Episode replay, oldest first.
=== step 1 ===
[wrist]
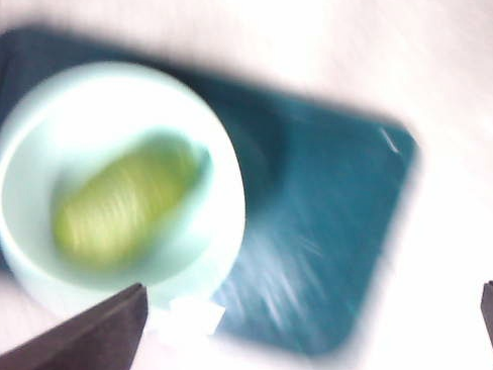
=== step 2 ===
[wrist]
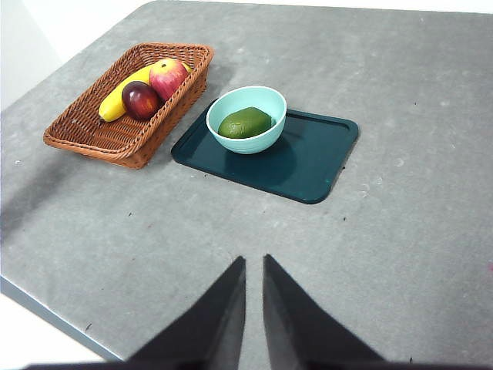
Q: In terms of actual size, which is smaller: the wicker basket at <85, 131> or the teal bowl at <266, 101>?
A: the teal bowl
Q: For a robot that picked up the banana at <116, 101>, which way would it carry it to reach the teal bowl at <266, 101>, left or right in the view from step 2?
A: right
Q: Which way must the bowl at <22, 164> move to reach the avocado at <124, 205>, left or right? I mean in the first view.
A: right
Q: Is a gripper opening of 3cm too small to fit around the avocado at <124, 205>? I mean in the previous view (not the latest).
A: yes
